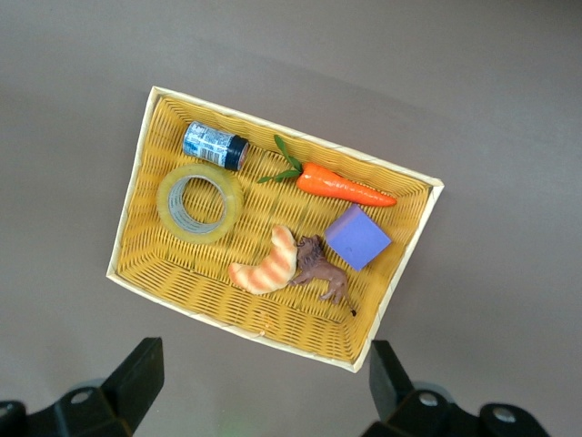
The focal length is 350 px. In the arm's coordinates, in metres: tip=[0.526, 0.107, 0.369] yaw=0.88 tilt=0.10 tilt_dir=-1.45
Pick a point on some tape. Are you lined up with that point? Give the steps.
Tape: at (178, 222)
Where the gripper would land: (300, 213)
Offset right in the image: about -0.170 m
Offset up in the image: about -0.005 m
Image right, in the arm's axes = (cos(yaw), sin(yaw)) = (cos(0.88), sin(0.88)) = (0.637, 0.771)
Image up, in the arm's axes = (-sin(yaw), cos(yaw)) = (-0.771, 0.637)
Move = offset right * image right + offset up * image up = -0.170 * (0.637, 0.771) + (-0.005) * (-0.771, 0.637) = (-0.104, -0.134) m
New position = tip + move = (0.526, 0.107) + (-0.104, -0.134) = (0.422, -0.027) m
Length of the move = sqrt((-0.104)^2 + (-0.134)^2) = 0.170 m
Lined up (within 0.02 m)? 0.170 >= 0.02, so no
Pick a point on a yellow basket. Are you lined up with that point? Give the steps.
Yellow basket: at (173, 272)
Where the gripper would land: (300, 213)
Offset right in the image: about -0.197 m
Offset up in the image: about -0.090 m
Image right, in the arm's axes = (cos(yaw), sin(yaw)) = (cos(0.88), sin(0.88)) = (0.637, 0.771)
Image up, in the arm's axes = (-sin(yaw), cos(yaw)) = (-0.771, 0.637)
Move = offset right * image right + offset up * image up = -0.197 * (0.637, 0.771) + (-0.090) * (-0.771, 0.637) = (-0.056, -0.209) m
New position = tip + move = (0.526, 0.107) + (-0.056, -0.209) = (0.470, -0.102) m
Length of the move = sqrt((-0.056)^2 + (-0.209)^2) = 0.216 m
Lined up (within 0.02 m)? 0.216 >= 0.02, so no
